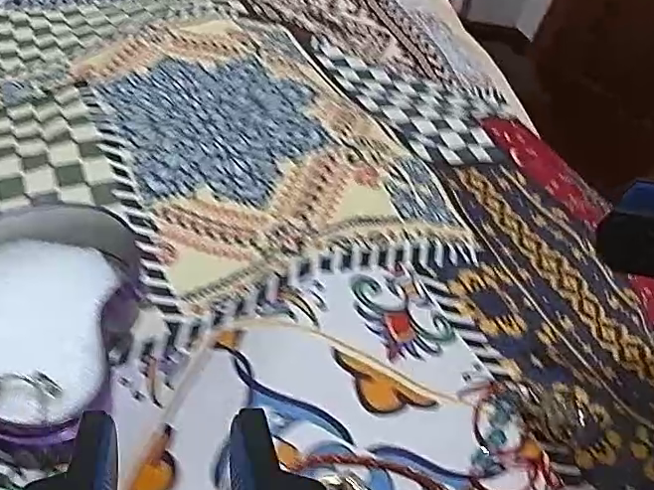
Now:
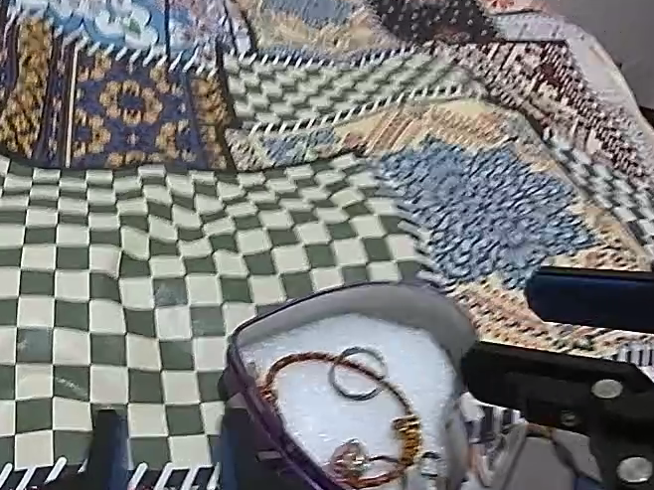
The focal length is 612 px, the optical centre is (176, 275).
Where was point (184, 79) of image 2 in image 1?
out of view
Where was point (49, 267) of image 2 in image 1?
out of view
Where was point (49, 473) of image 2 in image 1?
out of view
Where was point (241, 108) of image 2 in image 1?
out of view
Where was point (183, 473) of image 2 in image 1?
out of view
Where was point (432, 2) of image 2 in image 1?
out of view
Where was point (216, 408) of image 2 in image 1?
out of view
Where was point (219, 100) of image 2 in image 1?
out of view
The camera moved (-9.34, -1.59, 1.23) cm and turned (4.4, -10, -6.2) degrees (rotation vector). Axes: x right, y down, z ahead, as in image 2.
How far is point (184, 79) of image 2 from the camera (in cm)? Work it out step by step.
Same point in image 1: out of view, so can't triangulate
Depth by eye ≈ 42.8 cm
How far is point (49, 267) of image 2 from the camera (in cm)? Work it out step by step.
Same point in image 1: out of view, so can't triangulate
Depth by eye ≈ 25.9 cm
